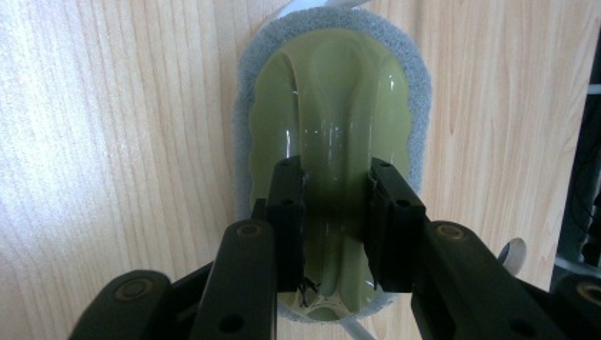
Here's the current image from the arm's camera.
measured depth of the wooden table seen at (106, 142): 5.6in
pixel (486, 170) or pixel (391, 215) farther away: pixel (486, 170)
distance from the wooden table seen at (106, 142) to pixel (90, 135): 0.3in
